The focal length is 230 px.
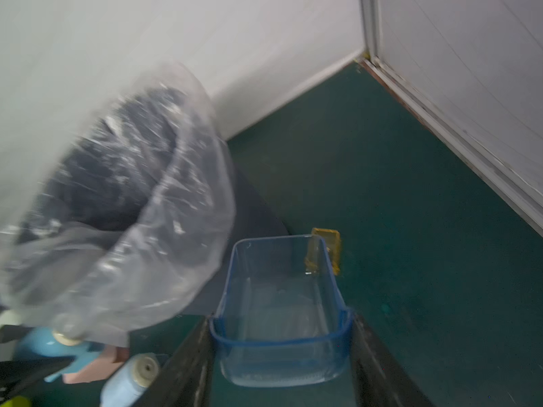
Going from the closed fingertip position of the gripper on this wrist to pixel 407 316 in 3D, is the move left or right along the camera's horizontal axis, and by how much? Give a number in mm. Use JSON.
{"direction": "right", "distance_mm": 180}

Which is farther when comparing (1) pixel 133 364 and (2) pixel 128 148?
(1) pixel 133 364

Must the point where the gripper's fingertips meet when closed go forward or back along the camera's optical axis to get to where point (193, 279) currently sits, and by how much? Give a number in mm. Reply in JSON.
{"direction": "forward", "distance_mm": 104}

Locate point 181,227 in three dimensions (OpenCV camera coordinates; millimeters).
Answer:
(-66, 16, 173)

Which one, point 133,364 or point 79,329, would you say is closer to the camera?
point 79,329

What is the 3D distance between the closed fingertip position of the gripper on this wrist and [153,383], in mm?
47

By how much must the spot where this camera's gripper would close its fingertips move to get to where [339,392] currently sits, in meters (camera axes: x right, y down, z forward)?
(0.086, 0.185, 0.209)

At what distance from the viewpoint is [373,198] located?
397mm

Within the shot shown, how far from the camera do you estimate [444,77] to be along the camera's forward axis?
389mm

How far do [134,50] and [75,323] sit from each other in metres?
0.482

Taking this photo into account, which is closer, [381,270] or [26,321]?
[26,321]

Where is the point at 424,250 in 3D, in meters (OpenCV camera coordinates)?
(0.225, 0.064, 0.330)

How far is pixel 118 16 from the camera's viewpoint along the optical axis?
16.32 inches

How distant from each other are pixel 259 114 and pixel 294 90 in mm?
113

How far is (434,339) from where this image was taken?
285mm

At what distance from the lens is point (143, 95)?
284 mm

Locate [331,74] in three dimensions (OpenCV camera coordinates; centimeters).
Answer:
(15.9, -31.5, 58.8)

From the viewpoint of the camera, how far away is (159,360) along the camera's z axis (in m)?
0.402

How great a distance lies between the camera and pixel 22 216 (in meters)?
0.251

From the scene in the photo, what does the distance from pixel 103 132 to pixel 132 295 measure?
219 millimetres

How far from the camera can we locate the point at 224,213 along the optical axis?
199 mm

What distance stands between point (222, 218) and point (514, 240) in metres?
0.374

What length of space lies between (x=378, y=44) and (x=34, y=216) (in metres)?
0.700

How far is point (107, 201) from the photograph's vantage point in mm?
323

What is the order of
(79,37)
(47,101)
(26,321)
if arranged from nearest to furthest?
(26,321) → (79,37) → (47,101)

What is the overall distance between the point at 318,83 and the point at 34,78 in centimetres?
60.0

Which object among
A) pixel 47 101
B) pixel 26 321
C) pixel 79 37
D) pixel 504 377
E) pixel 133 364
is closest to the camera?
pixel 26 321
